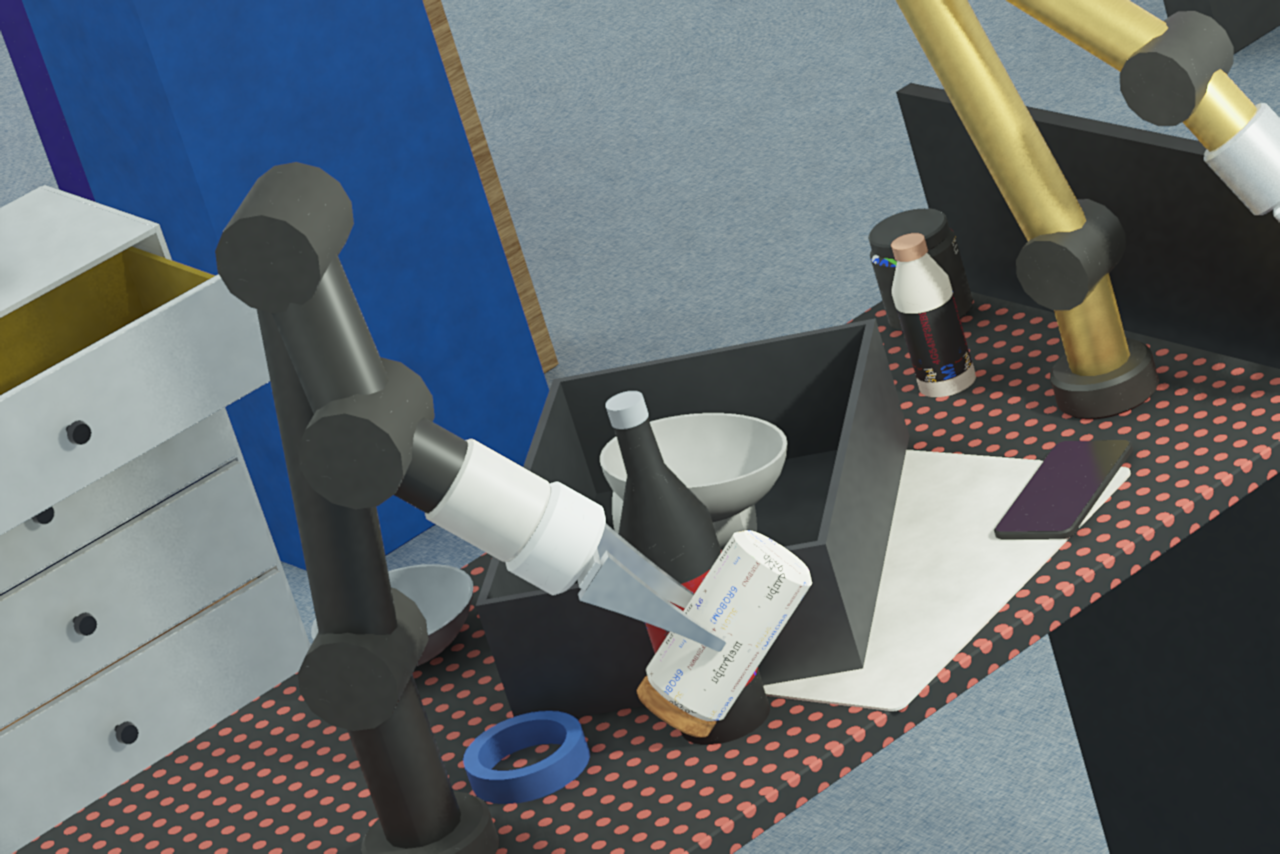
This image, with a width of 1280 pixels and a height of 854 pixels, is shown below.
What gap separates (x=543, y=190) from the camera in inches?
282.12

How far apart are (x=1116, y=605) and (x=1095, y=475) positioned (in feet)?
1.926

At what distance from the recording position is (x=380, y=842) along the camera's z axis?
148.01 inches

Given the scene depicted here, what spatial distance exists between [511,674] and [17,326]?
1.648 m

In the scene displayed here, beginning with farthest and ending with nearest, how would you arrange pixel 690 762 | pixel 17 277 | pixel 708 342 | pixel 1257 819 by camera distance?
pixel 708 342, pixel 17 277, pixel 1257 819, pixel 690 762

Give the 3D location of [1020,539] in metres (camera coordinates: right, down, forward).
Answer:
(0.321, 0.095, 3.973)

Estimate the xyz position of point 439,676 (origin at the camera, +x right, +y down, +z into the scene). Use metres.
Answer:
(-0.172, 0.215, 4.055)

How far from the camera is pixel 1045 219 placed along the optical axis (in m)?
4.072

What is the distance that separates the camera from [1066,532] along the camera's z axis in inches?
155.51

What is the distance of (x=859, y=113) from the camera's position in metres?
7.086

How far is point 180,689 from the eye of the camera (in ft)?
18.147

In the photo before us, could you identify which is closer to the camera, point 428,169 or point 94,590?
point 94,590

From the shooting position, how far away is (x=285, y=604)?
5593 millimetres

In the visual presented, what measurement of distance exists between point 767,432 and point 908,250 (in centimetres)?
27.0

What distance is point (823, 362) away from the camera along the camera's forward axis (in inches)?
164.22

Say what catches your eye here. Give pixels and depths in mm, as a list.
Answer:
- phone (1063, 490): 4013 mm
- bowl (713, 459): 4064 mm

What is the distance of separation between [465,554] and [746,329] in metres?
0.606

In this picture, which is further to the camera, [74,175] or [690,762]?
[74,175]
